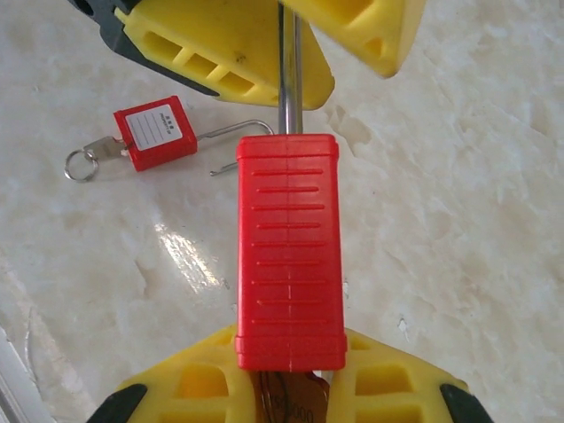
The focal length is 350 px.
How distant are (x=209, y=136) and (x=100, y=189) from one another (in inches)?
3.29

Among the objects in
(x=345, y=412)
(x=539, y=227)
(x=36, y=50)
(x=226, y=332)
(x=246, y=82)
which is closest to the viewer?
(x=345, y=412)

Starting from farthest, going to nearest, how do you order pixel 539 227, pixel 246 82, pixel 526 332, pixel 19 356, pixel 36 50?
pixel 539 227
pixel 526 332
pixel 36 50
pixel 19 356
pixel 246 82

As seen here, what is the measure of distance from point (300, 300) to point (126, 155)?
8.72 inches

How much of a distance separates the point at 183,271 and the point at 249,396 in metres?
0.184

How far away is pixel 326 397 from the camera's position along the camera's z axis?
60 millimetres

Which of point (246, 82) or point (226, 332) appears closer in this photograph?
point (226, 332)

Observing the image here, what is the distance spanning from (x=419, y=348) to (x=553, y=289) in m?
0.136

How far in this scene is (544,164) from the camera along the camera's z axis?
0.319 meters

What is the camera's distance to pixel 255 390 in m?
0.065

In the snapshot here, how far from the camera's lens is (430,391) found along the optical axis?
6.2 cm

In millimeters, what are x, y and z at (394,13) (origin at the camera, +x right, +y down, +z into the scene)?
(22, -39, 68)

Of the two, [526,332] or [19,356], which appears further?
[526,332]

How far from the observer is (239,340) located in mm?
64

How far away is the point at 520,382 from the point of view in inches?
10.32

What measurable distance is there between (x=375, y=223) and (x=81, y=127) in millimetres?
227

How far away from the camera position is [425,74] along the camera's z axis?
12.51 inches

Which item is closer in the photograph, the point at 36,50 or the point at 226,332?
the point at 226,332

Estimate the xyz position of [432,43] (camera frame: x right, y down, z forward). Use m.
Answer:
(0.142, -0.159, 0.329)

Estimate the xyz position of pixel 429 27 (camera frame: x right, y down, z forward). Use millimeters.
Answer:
(141, -176, 333)

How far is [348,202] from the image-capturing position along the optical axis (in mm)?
271

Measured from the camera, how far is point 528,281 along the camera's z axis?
0.935 feet

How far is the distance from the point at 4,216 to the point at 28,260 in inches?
1.29
